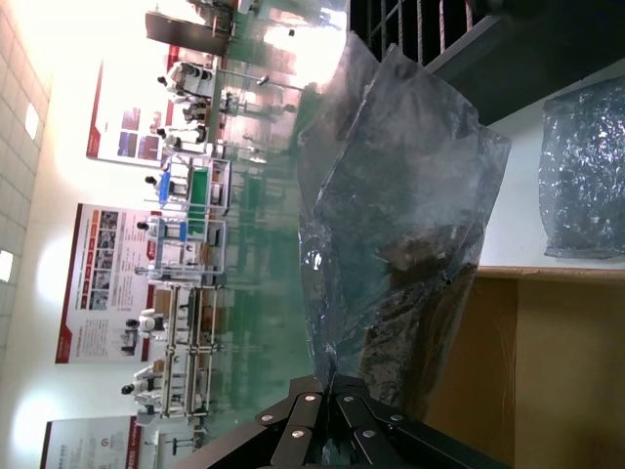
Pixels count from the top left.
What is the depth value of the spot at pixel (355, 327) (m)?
0.16 m
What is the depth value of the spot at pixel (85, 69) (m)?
6.03 m
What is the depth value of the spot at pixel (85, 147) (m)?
5.96 m
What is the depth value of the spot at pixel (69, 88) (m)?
5.99 m
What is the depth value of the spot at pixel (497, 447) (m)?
0.41 m
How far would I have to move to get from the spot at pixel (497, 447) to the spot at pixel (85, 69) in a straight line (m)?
7.34 m
